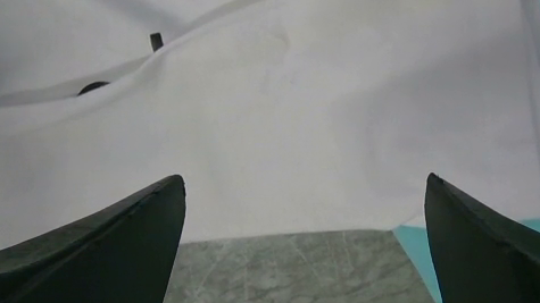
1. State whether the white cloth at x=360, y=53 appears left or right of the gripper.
right
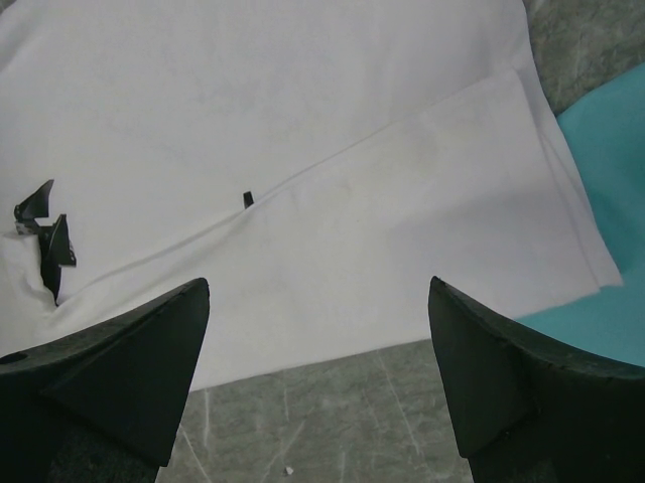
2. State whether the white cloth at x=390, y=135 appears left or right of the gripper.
right
